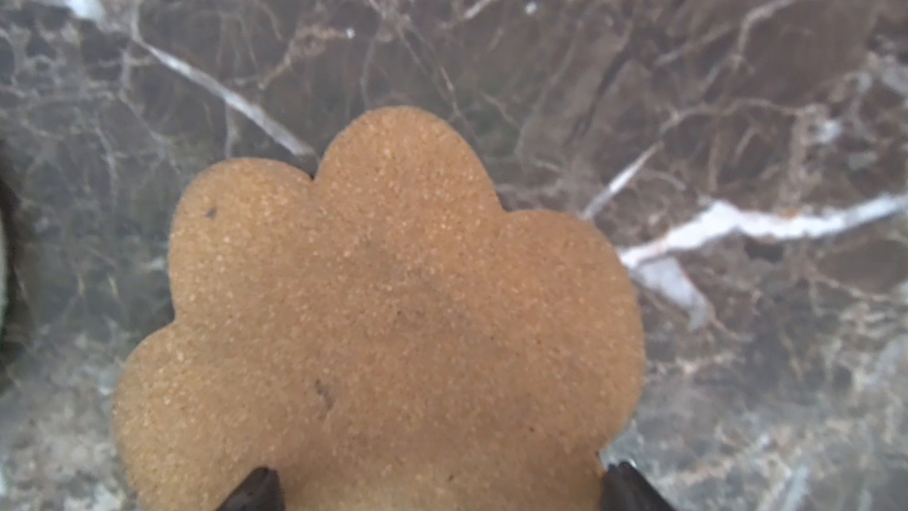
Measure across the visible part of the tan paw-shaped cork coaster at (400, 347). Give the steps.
True size ≈ 11.4 cm
Edges: (125, 370), (642, 370)
Size in pixels = 642 − 125 = 517 px
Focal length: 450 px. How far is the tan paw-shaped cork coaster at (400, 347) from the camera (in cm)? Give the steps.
Depth = focal length × true size ÷ size in pixels = 450 × 11.4 ÷ 517 = 9.9 cm
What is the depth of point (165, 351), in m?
0.097
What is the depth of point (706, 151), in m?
0.099
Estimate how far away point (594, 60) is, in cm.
9.8
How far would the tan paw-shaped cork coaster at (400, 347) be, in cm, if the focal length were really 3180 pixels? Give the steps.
Depth = focal length × true size ÷ size in pixels = 3180 × 11.4 ÷ 517 = 70.1 cm
